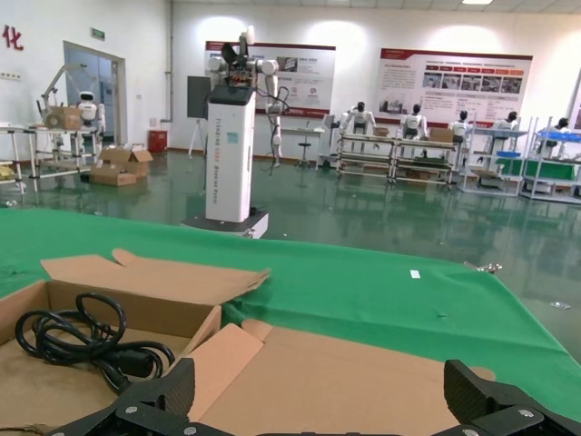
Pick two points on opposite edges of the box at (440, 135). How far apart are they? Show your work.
True size: about 37.3 cm
Opposite edges: (429, 134), (452, 136)
Apparent size = sqrt((452 - 429)^2 + (136 - 134)^2) = 23 px
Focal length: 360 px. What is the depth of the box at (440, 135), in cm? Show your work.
Depth = focal length * true size / apparent size = 360 * 37.3 / 23 = 583.8 cm
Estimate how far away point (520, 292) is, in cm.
250.3
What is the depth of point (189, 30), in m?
6.621
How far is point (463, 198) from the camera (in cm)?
522.1
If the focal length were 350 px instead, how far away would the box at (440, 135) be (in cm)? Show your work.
Depth = focal length * true size / apparent size = 350 * 37.3 / 23 = 567.6 cm
